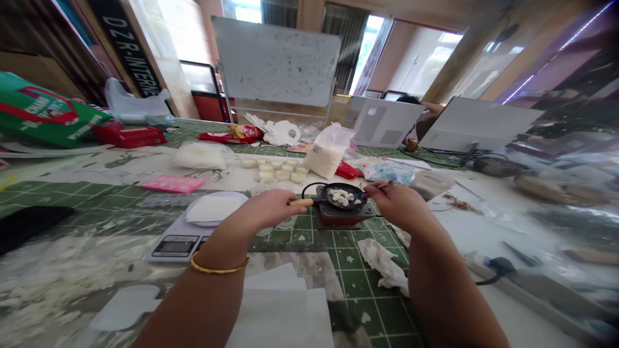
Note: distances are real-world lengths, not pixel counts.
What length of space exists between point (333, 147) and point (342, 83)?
224.7 centimetres

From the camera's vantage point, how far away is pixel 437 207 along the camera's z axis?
0.492m

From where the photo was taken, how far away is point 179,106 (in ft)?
7.179

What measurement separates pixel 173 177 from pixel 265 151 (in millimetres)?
374

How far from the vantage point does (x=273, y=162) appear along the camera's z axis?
57.8 centimetres

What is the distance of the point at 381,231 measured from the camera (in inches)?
15.12

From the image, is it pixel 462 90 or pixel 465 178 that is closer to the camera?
pixel 465 178

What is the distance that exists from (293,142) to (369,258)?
2.448ft

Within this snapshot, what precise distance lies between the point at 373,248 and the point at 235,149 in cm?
72.7

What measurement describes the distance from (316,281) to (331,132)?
1.615 ft

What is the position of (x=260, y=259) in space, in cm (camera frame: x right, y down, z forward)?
(-9.9, 21.3, 28.6)

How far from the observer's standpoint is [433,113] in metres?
1.448

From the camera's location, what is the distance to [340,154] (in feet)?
1.762

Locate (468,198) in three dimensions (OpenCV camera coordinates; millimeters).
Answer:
(589, 118, 569)

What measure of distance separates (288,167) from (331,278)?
42.8 centimetres

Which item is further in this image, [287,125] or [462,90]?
[462,90]

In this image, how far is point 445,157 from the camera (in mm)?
1020

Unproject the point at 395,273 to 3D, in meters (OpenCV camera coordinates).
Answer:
(0.157, 0.246, 0.285)

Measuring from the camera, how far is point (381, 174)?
1.841 ft

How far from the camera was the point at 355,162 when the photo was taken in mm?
727
